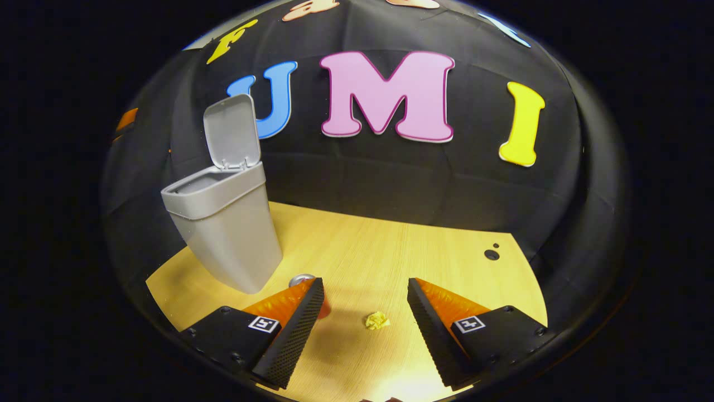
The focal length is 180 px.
**Farther one, the desktop at pixel (390, 245) or the spot at (222, 290)?**
The desktop at pixel (390, 245).

**Give the depth of the spot at (462, 89) relative to the camera. In millimeters, please.**
Approx. 315 millimeters.

**Estimate how far the garbage bin at pixel (223, 229) lies from the desktop at pixel (390, 245) in the physical scene. In millimeters, please.**
Approx. 449 millimeters.

**Depth estimate for the garbage bin at pixel (223, 229), please. In millimeters, please.**
Approx. 247 millimeters.

**How much distance separates the camera from the spot at (444, 213)? In millimeters, please.**
Approx. 566 millimeters.

**If I'm looking through this camera, how far away is the spot at (428, 263)? In millimeters, please.**
Approx. 456 millimeters.

**Are the camera and the spot at (424, 201) more than 1000 millimeters apart? Return a boolean.**
False

**Checking: how far is the spot at (507, 241) from my camera right now? In millimeters, please.**
Approx. 501 millimeters.

